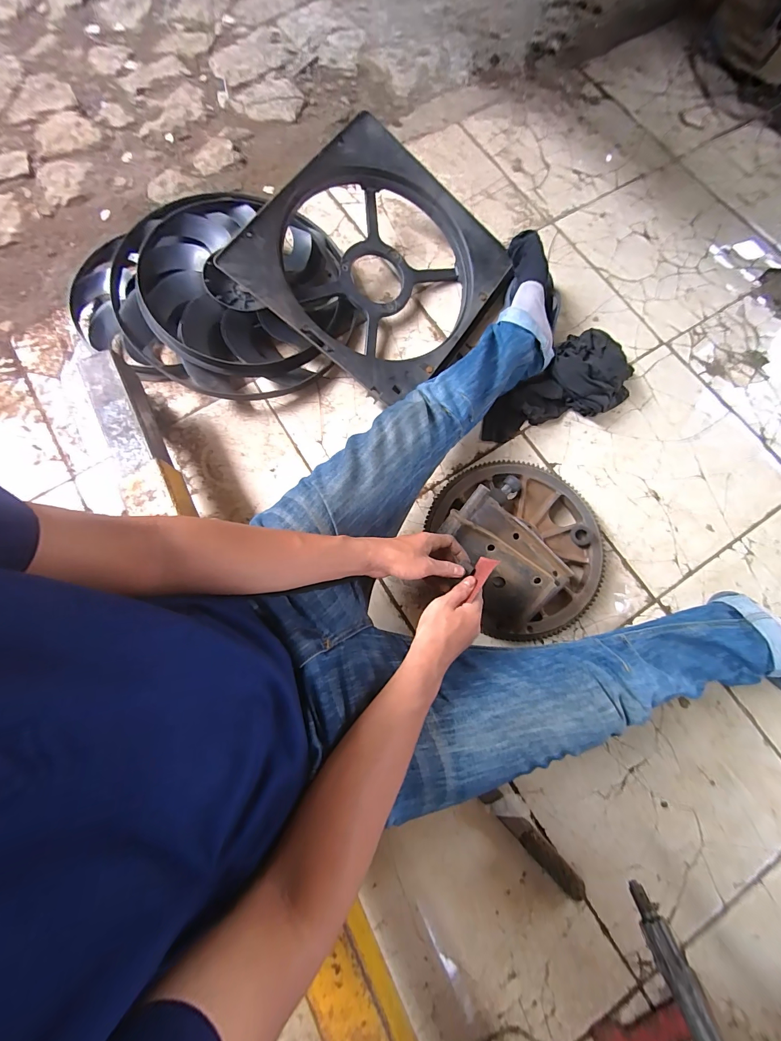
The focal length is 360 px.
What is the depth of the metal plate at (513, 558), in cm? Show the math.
Edges: (449, 513), (543, 607)
Actual span ≈ 21.6 cm
Span in pixels = √((543 − 449)² + (607 − 513)²) = 133 px
Depth = focal length × actual span / span in pixels = 360 × 21.6 / 133 = 58.5 cm
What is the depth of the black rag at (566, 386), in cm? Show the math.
Edges: (482, 422), (633, 372)
Actual span ≈ 32.3 cm
Span in pixels = √((633 − 482)² + (422 − 372)²) = 159 px
Depth = focal length × actual span / span in pixels = 360 × 32.3 / 159 = 73.1 cm
